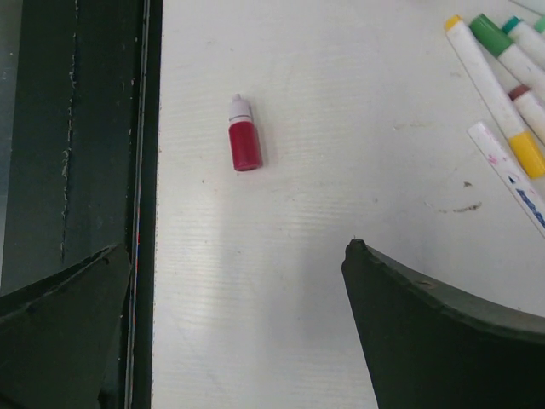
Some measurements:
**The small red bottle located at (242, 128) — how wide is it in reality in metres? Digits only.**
0.020

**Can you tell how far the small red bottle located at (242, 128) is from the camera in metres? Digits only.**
0.273

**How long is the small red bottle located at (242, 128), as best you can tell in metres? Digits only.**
0.060

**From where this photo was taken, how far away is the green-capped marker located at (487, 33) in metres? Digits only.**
0.244

